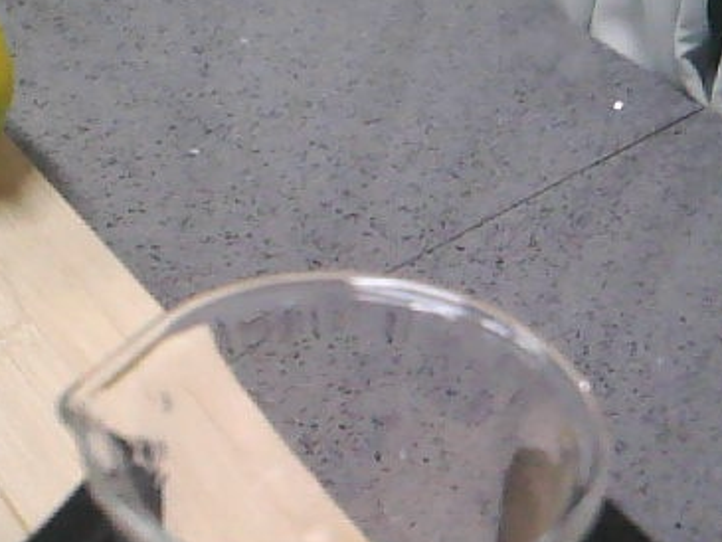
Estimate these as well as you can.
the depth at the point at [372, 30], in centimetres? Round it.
Around 50 centimetres.
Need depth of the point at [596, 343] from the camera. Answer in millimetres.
Around 370 millimetres.
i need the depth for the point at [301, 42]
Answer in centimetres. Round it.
Around 48 centimetres.
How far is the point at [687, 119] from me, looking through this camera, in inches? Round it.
Around 20 inches.
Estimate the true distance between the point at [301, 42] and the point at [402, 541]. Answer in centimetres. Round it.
Around 39 centimetres.
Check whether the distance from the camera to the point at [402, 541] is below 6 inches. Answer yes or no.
Yes.
